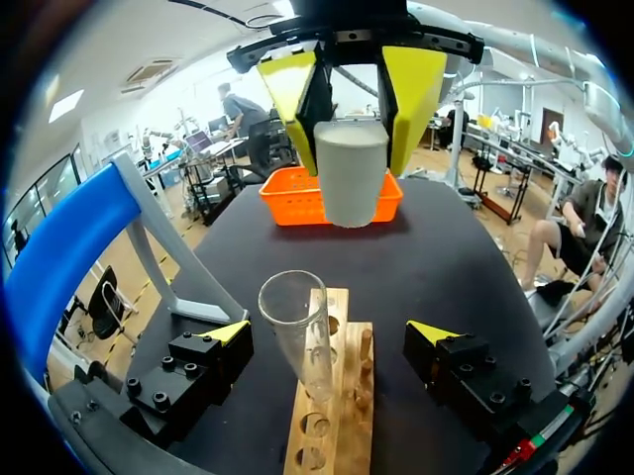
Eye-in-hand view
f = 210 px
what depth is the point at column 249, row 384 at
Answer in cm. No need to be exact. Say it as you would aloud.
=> Twenty-one centimetres.
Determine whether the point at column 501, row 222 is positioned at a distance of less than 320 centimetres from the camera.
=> Yes.
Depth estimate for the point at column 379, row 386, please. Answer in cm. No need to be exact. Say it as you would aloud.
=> Twenty centimetres.
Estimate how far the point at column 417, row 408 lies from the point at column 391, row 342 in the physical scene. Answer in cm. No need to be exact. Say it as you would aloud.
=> Ten centimetres.
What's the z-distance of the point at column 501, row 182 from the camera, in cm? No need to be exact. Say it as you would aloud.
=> Two hundred fifty-five centimetres.
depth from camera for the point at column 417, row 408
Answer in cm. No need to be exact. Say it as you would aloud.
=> Seventeen centimetres.
